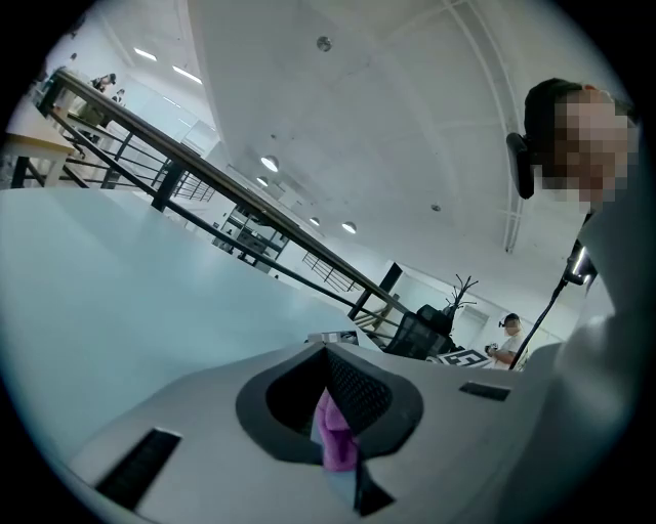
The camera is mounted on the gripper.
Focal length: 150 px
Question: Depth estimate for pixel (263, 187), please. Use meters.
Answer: 5.67

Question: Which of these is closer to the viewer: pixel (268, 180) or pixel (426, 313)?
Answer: pixel (426, 313)

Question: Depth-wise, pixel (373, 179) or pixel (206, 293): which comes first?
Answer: pixel (206, 293)

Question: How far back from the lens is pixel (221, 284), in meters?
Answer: 0.37

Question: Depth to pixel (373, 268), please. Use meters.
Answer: 5.34

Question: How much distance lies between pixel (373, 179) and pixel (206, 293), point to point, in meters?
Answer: 4.01

